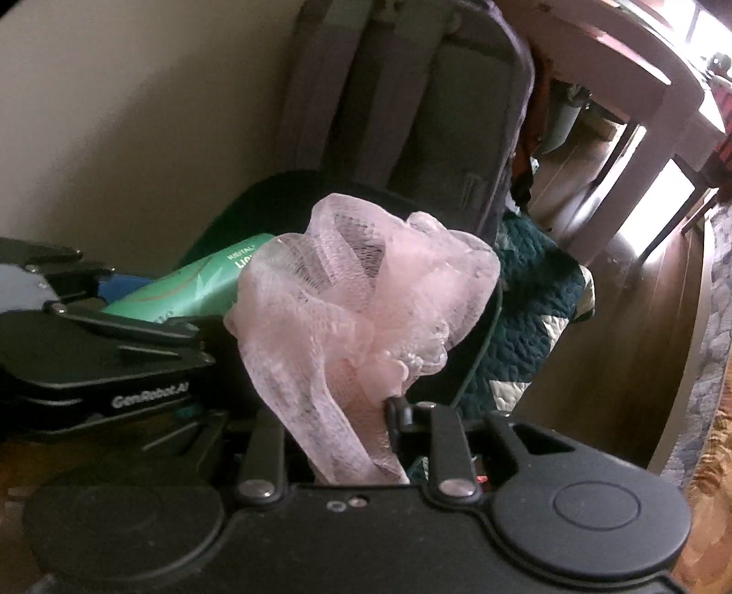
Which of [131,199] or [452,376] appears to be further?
[131,199]

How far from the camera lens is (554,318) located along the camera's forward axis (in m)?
0.497

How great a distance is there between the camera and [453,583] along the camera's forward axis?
36 millimetres

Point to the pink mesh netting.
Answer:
[362,297]

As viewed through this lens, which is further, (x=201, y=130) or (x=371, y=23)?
(x=201, y=130)

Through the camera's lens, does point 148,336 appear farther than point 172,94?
No

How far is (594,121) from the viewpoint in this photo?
43.83 inches

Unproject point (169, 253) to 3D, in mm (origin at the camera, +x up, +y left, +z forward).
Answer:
(91, 288, 478)

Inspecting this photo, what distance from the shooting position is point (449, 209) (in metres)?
0.386

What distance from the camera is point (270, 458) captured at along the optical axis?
0.069 metres

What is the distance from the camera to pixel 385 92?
309 millimetres

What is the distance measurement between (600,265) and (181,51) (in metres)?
1.241

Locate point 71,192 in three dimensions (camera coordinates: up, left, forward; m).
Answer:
(0.144, 0.340, 0.291)

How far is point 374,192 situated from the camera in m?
0.258

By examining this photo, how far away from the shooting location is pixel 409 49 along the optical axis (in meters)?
0.263

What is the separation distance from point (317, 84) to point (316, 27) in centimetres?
7.5

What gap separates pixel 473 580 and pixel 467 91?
0.362m

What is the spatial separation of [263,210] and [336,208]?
0.172 metres
